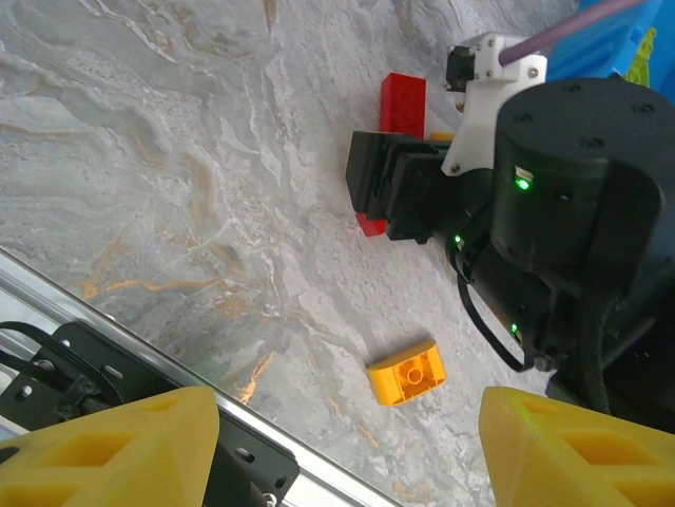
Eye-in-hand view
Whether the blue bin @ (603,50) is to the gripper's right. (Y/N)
Y.
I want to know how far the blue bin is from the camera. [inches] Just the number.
11.6
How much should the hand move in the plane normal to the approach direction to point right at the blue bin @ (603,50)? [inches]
right 7.2 / up 3.0
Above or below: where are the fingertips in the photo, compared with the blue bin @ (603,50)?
Below.
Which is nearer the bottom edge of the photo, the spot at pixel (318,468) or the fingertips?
The spot at pixel (318,468).
